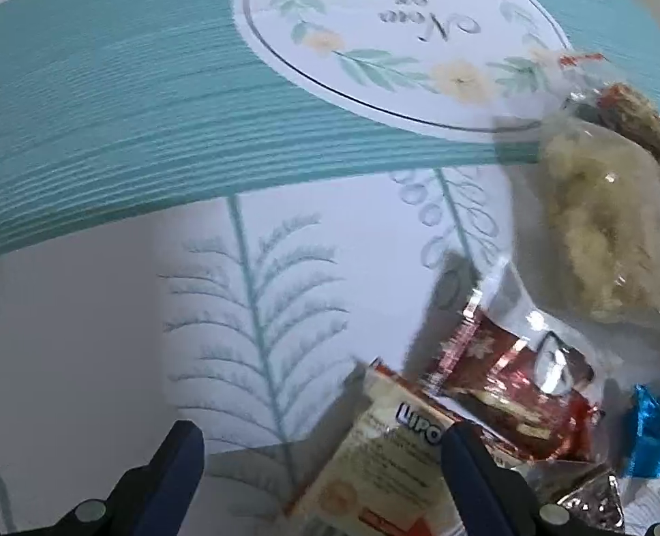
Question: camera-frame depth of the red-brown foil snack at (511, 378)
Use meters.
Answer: About 0.119 m from the camera.

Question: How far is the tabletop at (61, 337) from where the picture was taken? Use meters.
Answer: The depth is 0.126 m.

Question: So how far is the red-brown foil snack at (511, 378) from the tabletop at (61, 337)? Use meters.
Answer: Roughly 0.154 m in a straight line.

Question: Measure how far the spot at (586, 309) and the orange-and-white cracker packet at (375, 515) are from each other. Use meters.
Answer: I get 0.101 m.

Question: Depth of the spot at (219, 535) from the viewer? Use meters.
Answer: Looks like 0.111 m.

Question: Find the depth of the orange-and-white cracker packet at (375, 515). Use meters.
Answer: Roughly 0.103 m from the viewpoint.

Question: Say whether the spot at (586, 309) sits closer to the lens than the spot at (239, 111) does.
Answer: Yes

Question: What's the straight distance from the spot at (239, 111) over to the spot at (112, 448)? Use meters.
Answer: Approximately 0.137 m.

